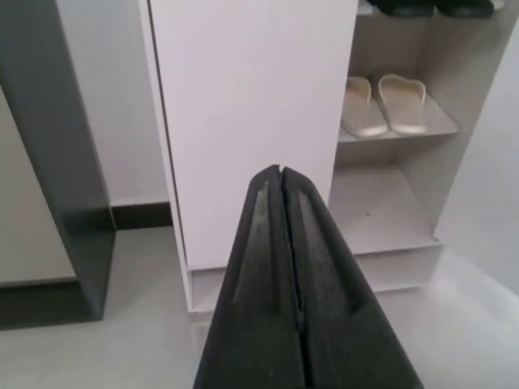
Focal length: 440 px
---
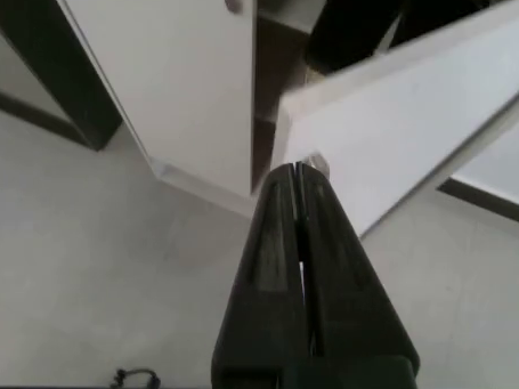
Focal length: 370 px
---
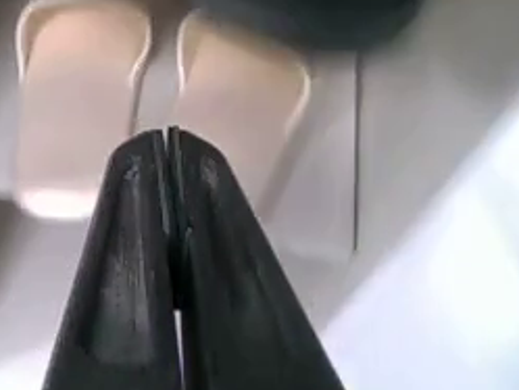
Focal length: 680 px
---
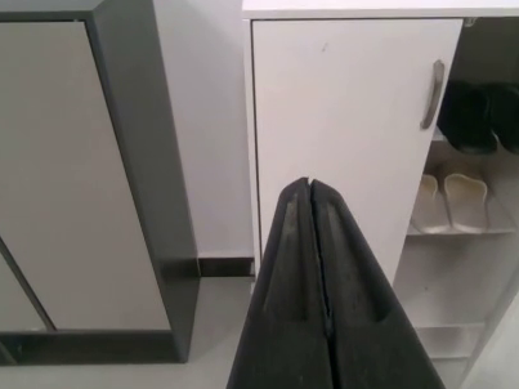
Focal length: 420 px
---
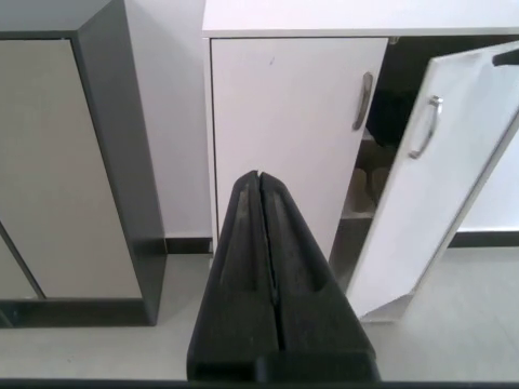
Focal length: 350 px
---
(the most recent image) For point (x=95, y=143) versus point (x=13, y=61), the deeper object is point (x=95, y=143).
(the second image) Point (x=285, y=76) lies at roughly 0.72 metres from the camera.
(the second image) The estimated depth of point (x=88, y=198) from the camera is 1.11 metres.
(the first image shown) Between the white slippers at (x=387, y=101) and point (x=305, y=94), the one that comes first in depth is point (x=305, y=94).
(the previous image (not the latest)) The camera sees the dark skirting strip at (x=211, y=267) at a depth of 1.14 metres.
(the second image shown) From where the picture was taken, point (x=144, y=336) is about 0.99 metres away.
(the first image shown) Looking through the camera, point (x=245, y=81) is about 0.57 metres away.
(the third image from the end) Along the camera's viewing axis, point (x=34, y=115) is 0.45 metres out.
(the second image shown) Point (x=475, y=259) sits 1.10 metres from the camera.
